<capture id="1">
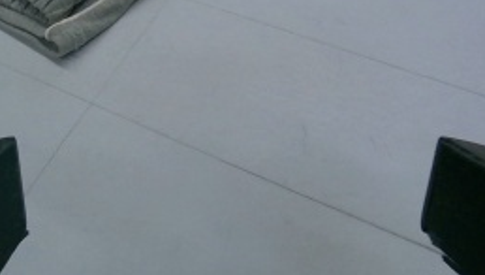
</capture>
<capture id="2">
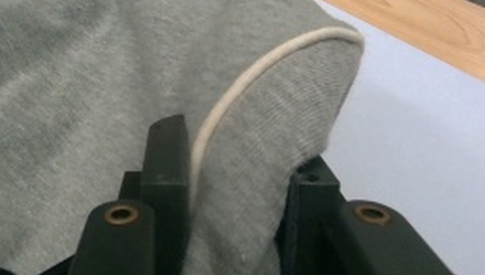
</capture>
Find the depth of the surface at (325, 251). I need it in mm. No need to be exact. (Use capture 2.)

It's about 81 mm away.

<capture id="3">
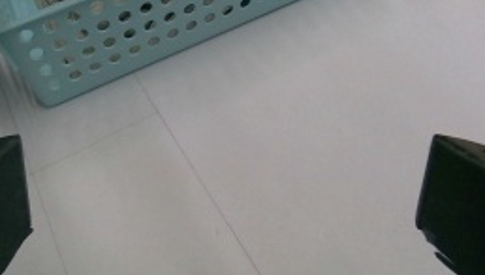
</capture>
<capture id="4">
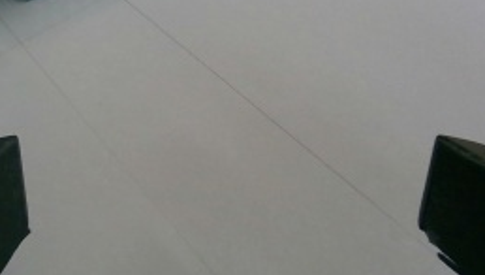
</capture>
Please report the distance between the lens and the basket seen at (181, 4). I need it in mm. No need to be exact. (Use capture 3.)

About 267 mm.

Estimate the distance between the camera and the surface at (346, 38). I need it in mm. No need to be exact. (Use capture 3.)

312 mm, roughly.

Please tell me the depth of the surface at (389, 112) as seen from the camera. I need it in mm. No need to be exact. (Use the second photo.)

It's 296 mm away.

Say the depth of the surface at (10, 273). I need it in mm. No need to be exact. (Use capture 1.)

167 mm, roughly.

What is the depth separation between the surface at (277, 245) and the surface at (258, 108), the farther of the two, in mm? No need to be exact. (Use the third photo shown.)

Roughly 50 mm farther from the camera.

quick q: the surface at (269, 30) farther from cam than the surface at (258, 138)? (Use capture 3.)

yes

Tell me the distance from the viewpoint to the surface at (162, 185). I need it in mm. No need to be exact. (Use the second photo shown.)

77 mm from the camera.

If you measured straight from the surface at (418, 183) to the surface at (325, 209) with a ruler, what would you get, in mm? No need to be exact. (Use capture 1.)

46 mm or so.

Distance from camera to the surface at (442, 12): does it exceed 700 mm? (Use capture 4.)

no

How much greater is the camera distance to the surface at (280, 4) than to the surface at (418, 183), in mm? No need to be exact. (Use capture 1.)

By about 51 mm.

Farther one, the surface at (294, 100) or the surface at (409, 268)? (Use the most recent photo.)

It's the surface at (294, 100).

